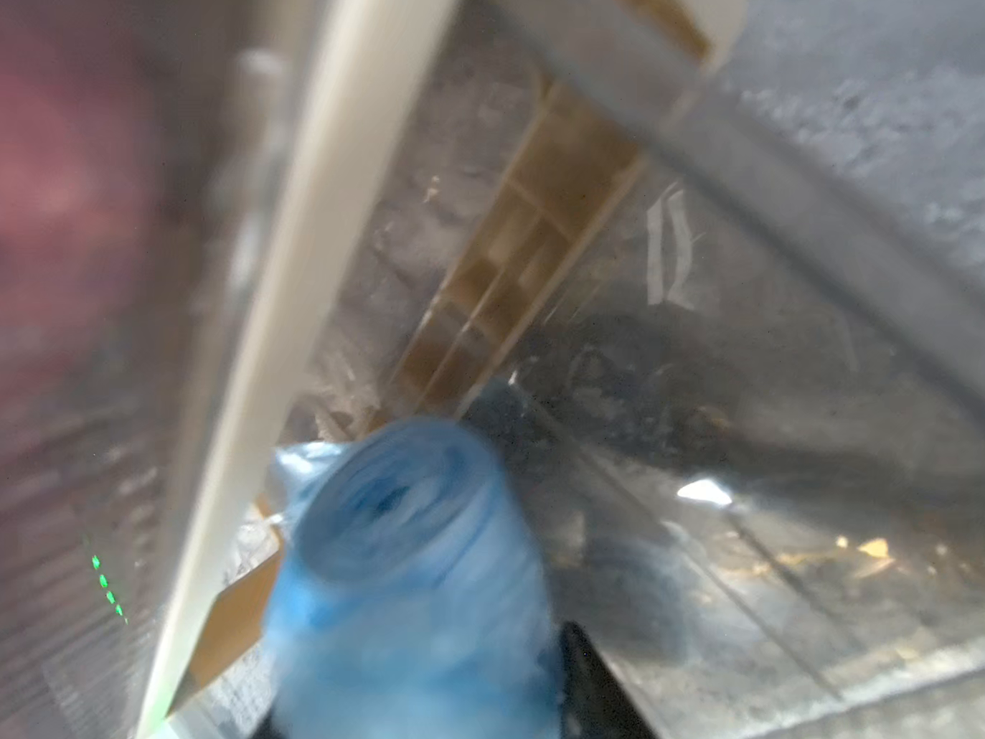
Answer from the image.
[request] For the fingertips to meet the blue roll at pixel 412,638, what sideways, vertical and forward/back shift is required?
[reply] Looks like 0.8 cm left, 1.6 cm up and 0.9 cm back.
